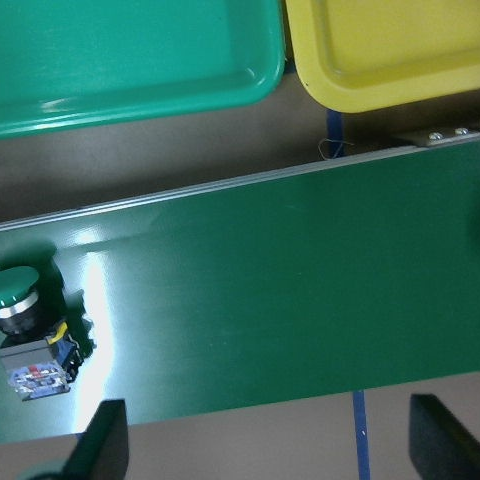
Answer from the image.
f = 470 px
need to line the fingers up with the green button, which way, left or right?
left
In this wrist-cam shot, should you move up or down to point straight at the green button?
up
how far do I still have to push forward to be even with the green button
11 centimeters
